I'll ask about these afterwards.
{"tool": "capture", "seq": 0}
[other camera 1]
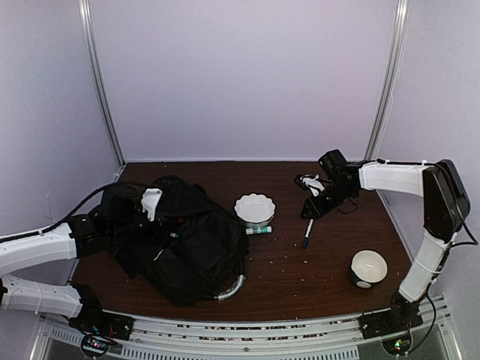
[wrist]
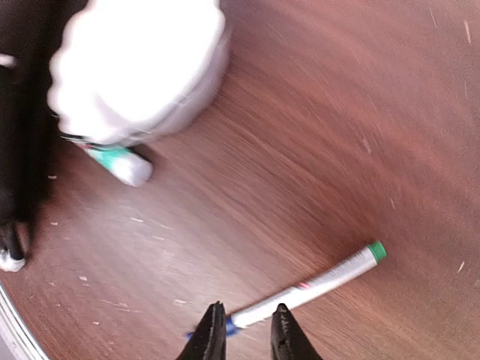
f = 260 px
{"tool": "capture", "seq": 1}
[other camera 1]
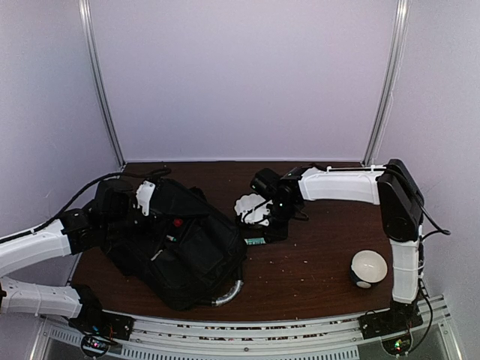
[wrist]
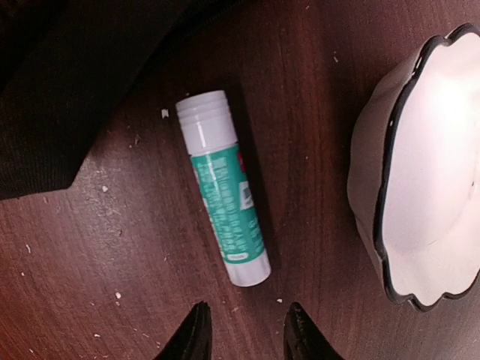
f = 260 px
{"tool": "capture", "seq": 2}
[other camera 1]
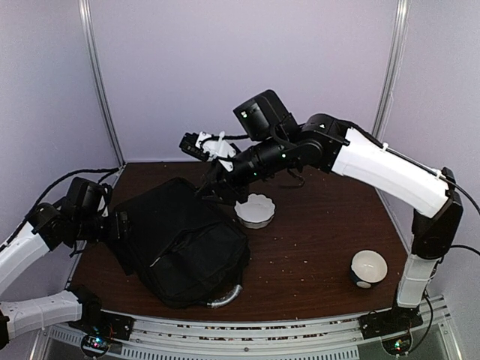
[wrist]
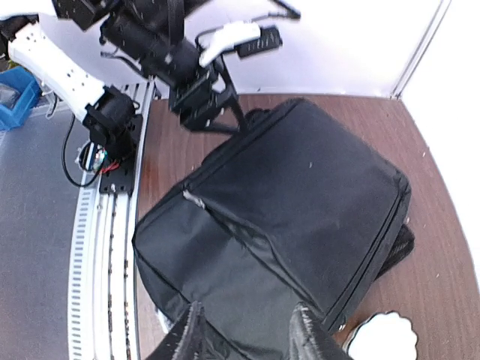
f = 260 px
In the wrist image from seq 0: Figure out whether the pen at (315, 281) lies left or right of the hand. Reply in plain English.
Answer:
Right, that's it.
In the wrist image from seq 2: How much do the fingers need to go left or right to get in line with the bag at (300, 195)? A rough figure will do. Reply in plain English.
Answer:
Looks like 73 mm to the right.
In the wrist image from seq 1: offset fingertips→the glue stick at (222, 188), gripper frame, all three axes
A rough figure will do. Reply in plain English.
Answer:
That's 9 mm to the left, 45 mm up and 23 mm forward.
